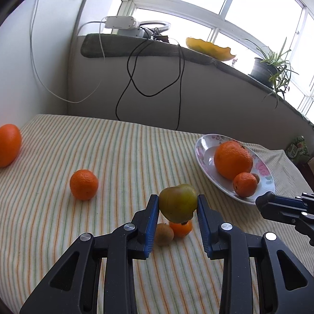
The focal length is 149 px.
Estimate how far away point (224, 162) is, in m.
0.233
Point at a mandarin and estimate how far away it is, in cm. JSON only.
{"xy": [84, 184], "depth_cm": 14.2}
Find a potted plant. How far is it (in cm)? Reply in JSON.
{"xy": [270, 67], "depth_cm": 43.6}
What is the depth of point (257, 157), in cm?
30.6
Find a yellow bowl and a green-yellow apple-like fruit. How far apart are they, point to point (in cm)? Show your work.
Yellow bowl: at (210, 48), depth ≈ 39.4 cm
Green-yellow apple-like fruit: at (178, 205), depth ≈ 10.6 cm
Gap in the image plane ≈ 42.8 cm
Depth gap = 39.4 − 10.6 = 28.8 cm
Distance = √(gap in the image plane² + depth gap²) = √(42.8² + 28.8²) = 51.6 cm
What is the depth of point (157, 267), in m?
0.124
